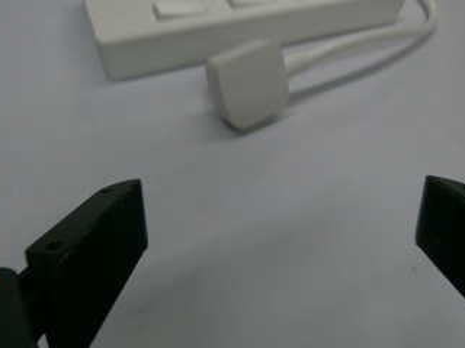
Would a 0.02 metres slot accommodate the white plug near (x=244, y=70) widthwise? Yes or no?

No.

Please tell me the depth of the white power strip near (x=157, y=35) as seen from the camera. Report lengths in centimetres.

Around 16.9 centimetres.

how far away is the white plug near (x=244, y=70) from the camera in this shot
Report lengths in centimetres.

Depth: 14.5 centimetres.

